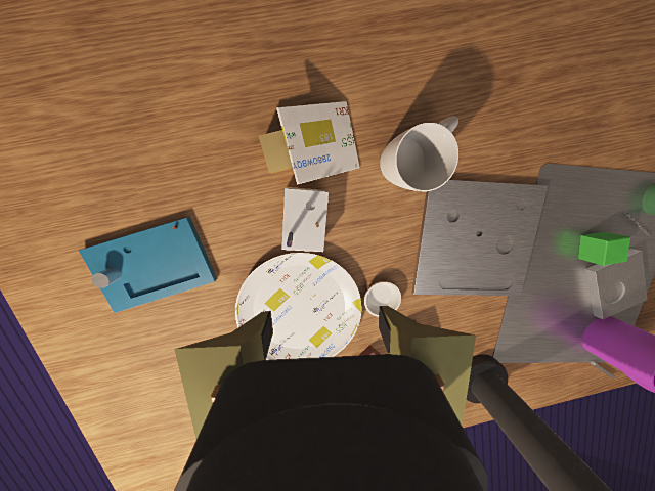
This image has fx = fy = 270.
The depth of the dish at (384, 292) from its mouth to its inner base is 1.6 cm.
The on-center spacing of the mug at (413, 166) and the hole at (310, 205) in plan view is 14.5 cm.
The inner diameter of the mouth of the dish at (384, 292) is 5.4 cm.
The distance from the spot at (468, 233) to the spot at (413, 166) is 13.7 cm.
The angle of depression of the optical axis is 75°.
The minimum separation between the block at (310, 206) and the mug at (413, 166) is 8.0 cm.
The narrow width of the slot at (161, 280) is 2.3 cm.
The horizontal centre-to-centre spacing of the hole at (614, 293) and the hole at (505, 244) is 22.9 cm.
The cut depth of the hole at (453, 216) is 0.7 cm.
